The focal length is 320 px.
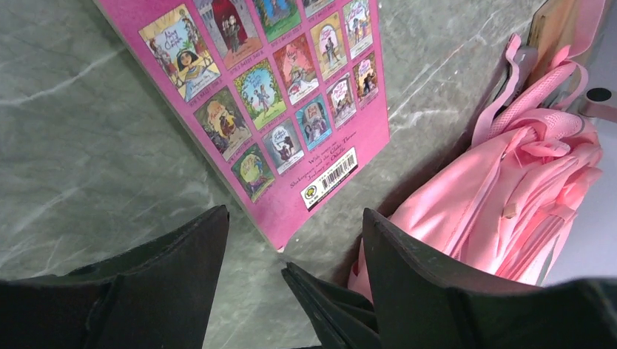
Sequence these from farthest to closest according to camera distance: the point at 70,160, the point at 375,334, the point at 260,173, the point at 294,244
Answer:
the point at 294,244 > the point at 375,334 > the point at 260,173 > the point at 70,160

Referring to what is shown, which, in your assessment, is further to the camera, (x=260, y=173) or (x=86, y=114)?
(x=260, y=173)

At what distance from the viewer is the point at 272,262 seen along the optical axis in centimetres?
24.8

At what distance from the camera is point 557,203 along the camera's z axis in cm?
34.1

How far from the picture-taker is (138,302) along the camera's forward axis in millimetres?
71

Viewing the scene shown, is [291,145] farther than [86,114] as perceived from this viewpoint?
Yes

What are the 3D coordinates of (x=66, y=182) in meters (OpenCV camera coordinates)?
(-0.098, 0.003, 0.127)

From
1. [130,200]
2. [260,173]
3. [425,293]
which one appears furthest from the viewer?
[260,173]

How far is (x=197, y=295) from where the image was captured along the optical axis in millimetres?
108

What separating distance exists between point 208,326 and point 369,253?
0.536 ft

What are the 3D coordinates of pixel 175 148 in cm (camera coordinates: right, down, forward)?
(-6.3, -1.2, 15.1)

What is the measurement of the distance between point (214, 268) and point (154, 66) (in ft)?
0.268

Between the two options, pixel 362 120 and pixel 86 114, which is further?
pixel 362 120

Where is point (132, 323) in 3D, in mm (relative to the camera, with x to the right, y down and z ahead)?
(-38, 32, 68)

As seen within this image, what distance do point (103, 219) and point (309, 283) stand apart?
0.451ft

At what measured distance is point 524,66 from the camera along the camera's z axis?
35.9 centimetres

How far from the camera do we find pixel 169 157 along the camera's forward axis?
151 mm

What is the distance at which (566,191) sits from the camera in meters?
0.371

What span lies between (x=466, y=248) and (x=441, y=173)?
7.5 centimetres

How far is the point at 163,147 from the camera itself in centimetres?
14.7

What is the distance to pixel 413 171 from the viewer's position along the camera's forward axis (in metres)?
0.333

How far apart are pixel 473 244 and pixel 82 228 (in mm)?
274

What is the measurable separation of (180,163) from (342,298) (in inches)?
6.51
